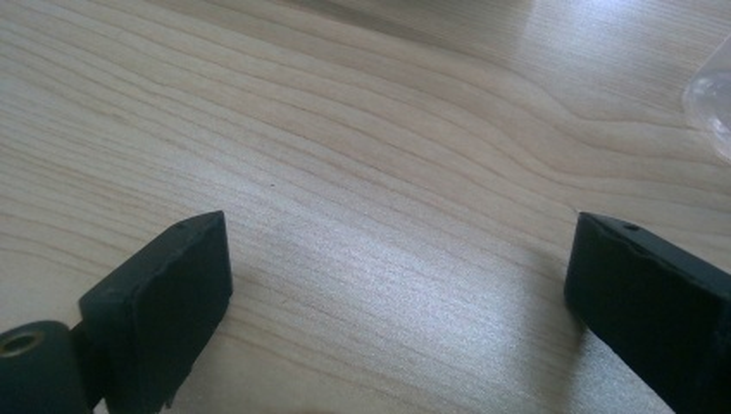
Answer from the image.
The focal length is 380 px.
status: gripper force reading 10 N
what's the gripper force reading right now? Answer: 10 N
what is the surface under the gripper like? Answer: the gripper is above a light surface with a wood grain pattern.
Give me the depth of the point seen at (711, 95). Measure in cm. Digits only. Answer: 12.9
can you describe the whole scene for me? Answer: it's a close view of a pale wood-grain surface with light reflecting off it. two dark gripper fingers come in from the lower left and lower right, with nothing held between them. part of something transparent shows at the upper right edge.
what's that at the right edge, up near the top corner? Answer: a clear, see-through object, partly cut off
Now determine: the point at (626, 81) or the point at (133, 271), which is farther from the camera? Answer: point at (626, 81)
